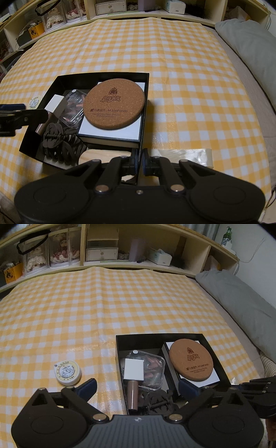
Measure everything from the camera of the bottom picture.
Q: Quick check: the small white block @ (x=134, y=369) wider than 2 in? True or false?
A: False
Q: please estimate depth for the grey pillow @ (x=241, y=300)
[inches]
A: Depth: 17.8 in.
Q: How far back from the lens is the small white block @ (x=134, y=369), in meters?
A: Close to 0.203 m.
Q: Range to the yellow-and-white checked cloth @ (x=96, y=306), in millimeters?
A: Looks like 350 mm.
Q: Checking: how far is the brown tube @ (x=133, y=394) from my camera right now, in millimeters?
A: 179 mm from the camera.
